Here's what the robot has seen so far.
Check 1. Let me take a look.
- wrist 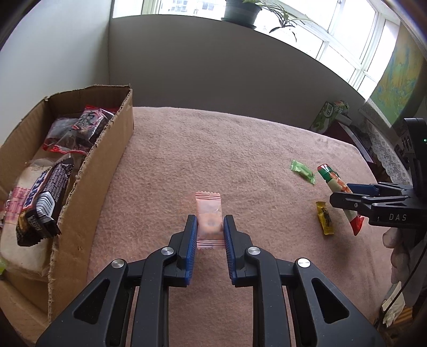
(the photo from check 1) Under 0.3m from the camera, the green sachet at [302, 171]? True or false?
true
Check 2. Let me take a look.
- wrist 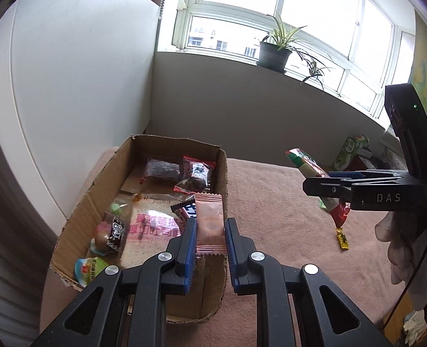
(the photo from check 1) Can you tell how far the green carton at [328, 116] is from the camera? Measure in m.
0.715
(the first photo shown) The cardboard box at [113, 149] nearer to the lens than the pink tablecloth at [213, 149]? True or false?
true
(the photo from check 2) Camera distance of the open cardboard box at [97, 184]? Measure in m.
0.197
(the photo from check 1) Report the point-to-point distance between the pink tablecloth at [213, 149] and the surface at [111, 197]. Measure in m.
0.135
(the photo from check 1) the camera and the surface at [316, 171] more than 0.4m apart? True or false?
false
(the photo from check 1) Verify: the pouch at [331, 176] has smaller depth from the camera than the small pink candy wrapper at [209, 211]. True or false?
false
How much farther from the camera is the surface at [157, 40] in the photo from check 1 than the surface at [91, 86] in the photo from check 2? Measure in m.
0.195
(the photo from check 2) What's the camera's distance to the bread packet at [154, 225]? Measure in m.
0.188
